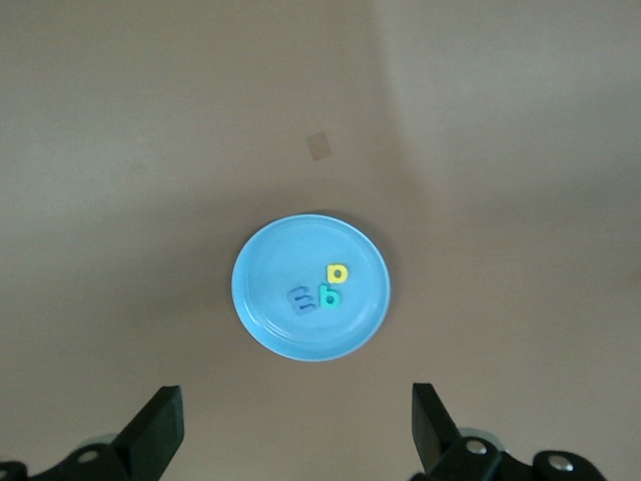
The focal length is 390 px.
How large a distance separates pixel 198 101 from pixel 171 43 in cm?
6.7

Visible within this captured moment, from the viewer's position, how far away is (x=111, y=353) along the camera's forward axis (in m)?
0.547

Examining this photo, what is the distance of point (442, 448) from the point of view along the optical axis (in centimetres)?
11.3

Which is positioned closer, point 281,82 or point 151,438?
point 151,438

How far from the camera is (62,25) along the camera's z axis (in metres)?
0.432

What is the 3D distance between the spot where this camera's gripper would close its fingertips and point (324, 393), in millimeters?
419

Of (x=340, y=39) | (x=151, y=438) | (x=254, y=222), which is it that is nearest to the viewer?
(x=151, y=438)

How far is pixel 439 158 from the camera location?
0.462 m

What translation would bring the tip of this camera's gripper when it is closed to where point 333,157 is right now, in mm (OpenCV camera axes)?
(22, -166, 301)

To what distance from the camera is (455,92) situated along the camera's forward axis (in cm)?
44.1

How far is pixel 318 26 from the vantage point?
426 millimetres

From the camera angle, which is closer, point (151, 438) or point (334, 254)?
point (151, 438)

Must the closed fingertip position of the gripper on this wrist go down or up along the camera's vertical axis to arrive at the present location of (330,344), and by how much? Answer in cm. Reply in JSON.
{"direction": "down", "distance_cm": 7.0}

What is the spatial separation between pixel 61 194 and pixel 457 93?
498 millimetres

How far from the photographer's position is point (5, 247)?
1.664 ft

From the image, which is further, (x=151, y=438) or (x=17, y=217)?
(x=17, y=217)

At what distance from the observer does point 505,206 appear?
0.476 metres

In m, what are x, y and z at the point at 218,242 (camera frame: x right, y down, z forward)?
(-0.134, -0.004, 0.498)

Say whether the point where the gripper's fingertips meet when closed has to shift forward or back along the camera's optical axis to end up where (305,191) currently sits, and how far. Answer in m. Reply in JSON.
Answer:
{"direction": "forward", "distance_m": 0.313}

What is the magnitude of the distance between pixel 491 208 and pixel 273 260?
0.914 ft

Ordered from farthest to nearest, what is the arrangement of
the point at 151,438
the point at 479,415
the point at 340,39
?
the point at 479,415, the point at 340,39, the point at 151,438

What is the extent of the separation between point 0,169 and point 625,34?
74.4cm

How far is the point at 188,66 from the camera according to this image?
440 millimetres

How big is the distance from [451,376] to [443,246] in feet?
0.630

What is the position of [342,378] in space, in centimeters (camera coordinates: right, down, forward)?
(2.6, 18.8, 54.8)

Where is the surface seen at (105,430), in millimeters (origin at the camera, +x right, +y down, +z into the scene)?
(-331, 282, 584)

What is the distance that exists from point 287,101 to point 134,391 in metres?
0.461
